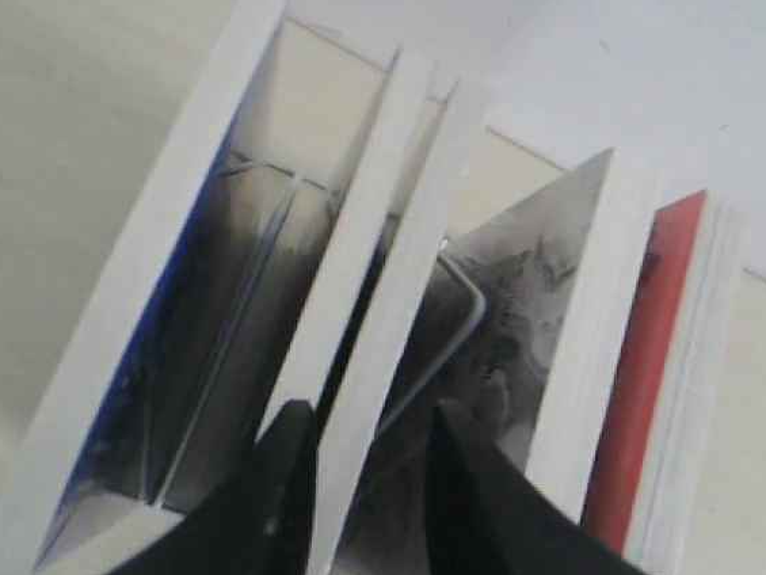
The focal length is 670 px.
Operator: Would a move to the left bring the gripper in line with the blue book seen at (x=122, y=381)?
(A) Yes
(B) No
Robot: A
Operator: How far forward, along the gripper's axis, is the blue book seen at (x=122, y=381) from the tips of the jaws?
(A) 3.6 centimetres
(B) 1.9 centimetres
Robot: A
